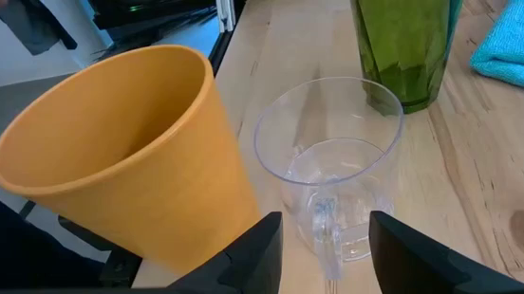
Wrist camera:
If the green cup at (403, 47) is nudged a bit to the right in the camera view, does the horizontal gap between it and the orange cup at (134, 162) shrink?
No
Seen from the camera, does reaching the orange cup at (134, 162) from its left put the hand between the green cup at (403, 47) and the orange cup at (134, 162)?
No
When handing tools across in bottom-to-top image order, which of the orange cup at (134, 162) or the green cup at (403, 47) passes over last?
The green cup
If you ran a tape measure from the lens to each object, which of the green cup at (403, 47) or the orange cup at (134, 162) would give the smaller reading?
The orange cup
